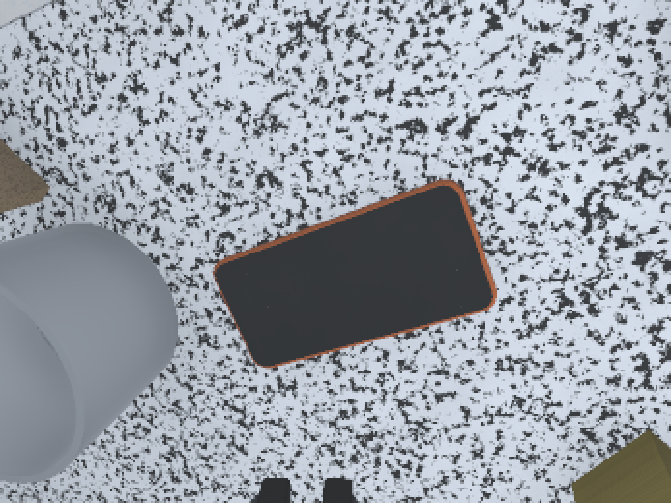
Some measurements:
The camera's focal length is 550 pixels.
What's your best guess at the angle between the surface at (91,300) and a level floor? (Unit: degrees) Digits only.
88
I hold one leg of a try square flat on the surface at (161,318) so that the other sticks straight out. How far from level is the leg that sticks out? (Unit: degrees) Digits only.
3
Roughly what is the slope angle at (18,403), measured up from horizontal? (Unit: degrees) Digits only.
88
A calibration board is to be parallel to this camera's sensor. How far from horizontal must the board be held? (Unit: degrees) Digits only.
22
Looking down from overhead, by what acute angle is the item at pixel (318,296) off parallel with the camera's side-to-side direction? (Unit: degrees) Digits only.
23
